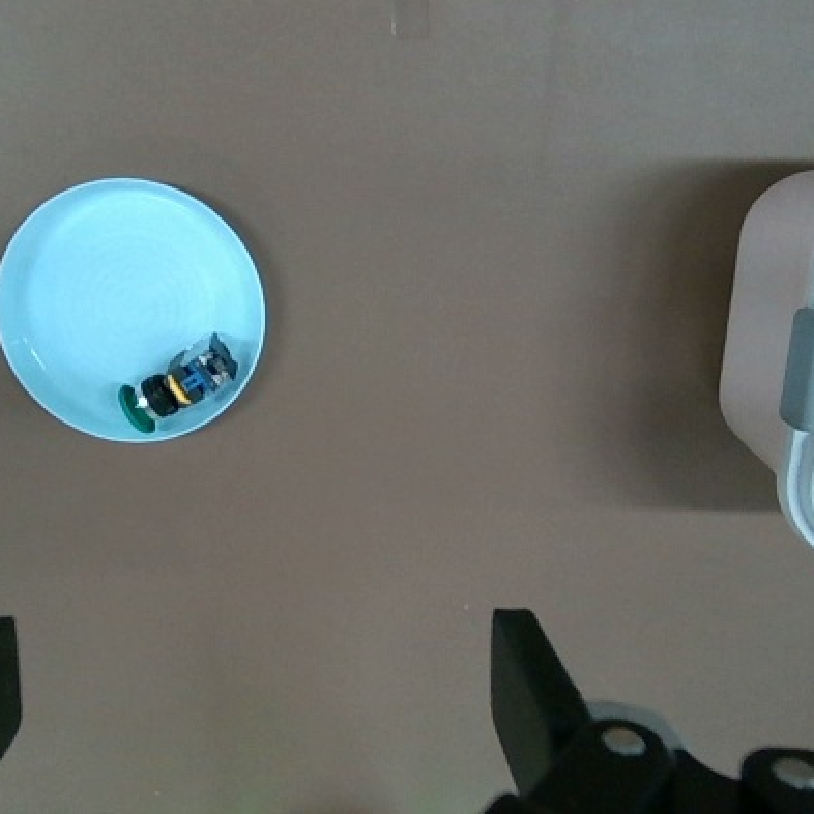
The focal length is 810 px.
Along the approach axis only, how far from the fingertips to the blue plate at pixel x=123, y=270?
Approximately 39.7 centimetres.
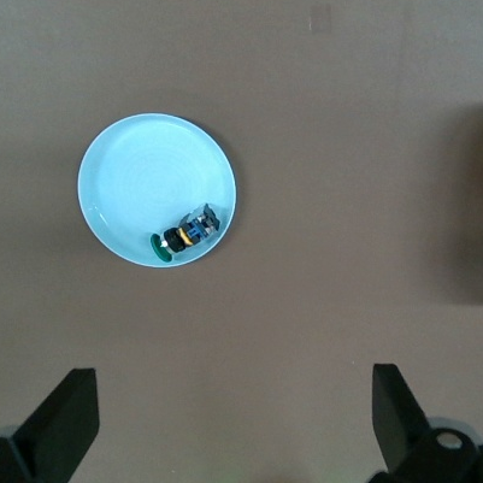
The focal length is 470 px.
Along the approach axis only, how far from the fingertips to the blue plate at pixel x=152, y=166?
Approximately 39.6 centimetres.
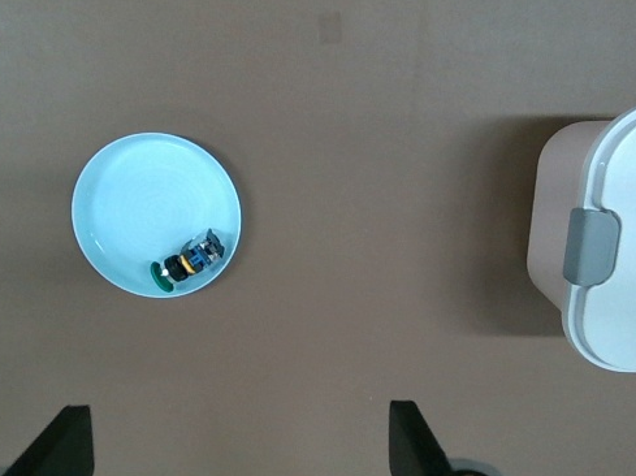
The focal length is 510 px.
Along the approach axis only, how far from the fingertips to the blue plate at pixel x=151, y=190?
Approximately 40.0 centimetres.
